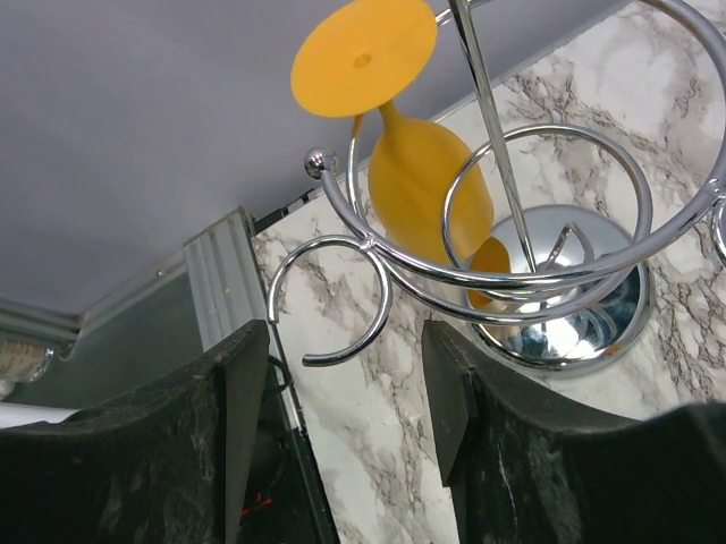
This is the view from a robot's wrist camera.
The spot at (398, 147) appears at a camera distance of 26.1 cm.
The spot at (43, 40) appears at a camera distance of 33.9 cm.
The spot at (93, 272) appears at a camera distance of 55.4 cm.
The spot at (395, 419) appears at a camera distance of 38.7 cm.
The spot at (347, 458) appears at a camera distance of 39.1 cm.
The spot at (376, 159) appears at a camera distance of 28.1 cm.
